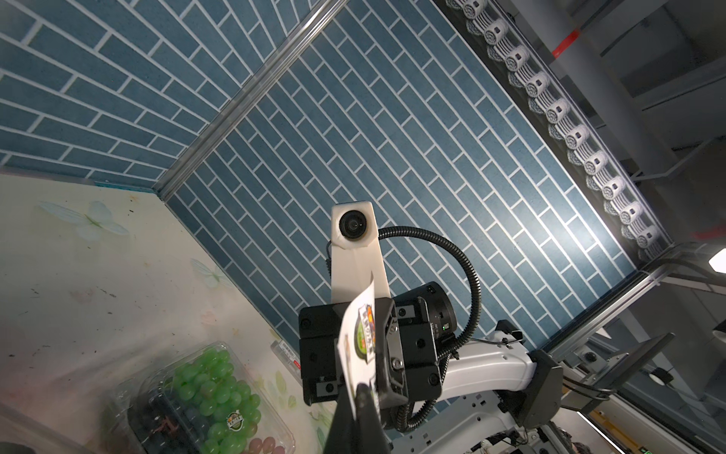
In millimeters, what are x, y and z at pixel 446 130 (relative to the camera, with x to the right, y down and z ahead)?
(221, -255, 614)

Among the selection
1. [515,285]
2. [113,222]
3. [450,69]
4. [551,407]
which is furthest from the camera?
[515,285]

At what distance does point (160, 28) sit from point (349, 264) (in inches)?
19.45

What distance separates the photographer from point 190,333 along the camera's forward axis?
446 mm

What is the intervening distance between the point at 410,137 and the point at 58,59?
0.60 metres

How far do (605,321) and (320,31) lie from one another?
0.96m

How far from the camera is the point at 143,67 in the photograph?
424mm

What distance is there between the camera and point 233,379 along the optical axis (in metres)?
0.35

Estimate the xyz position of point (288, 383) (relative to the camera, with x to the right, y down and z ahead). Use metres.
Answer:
(-0.148, 0.291, 0.567)

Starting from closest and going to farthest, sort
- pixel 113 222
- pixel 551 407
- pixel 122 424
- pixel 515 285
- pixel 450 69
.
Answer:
1. pixel 122 424
2. pixel 551 407
3. pixel 113 222
4. pixel 450 69
5. pixel 515 285

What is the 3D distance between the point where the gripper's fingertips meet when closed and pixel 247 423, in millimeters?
310

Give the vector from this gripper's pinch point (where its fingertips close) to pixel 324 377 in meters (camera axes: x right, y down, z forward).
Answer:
(-0.023, 0.044, 0.096)

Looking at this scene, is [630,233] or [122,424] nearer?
[122,424]

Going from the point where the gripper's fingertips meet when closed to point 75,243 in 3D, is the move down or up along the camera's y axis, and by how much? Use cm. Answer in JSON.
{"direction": "up", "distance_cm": 5.1}

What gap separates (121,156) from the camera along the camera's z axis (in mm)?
519

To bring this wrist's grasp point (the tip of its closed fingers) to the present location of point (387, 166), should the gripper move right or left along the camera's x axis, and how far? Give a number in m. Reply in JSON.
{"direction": "right", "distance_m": 0.081}

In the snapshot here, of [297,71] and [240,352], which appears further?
[297,71]

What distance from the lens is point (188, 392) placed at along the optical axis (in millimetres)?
303

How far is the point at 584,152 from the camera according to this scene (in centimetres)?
59.7

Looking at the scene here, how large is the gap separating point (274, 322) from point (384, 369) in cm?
63.2

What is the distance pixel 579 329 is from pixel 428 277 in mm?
386

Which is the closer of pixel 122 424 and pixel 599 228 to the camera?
pixel 122 424

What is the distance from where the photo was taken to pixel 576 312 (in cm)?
64.9

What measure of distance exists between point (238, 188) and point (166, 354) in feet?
1.32

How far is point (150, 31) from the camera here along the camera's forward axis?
393mm

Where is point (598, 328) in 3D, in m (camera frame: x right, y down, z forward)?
(0.601, 0.195, 0.626)

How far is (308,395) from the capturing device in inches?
7.35
